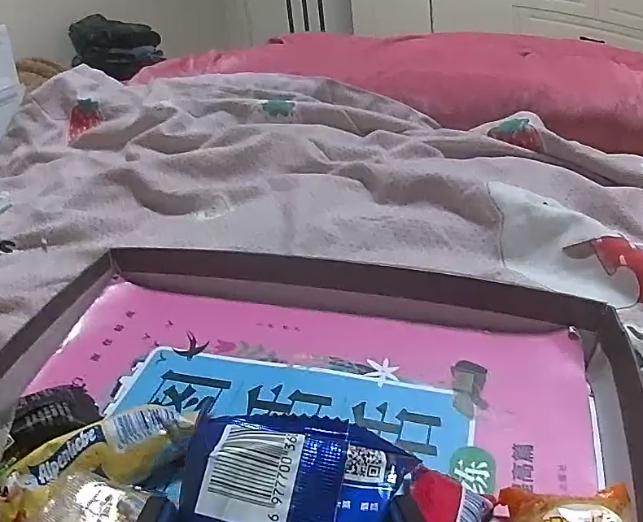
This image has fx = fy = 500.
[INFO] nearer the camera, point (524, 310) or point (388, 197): point (524, 310)
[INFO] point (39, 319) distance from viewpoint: 25cm
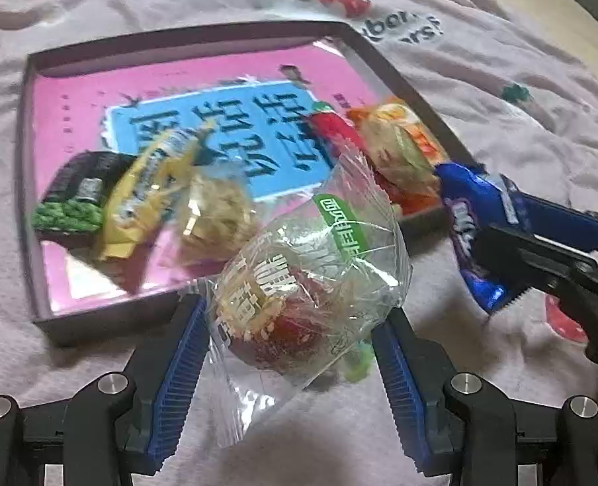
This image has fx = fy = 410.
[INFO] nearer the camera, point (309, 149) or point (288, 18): point (309, 149)
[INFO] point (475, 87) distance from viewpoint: 39cm
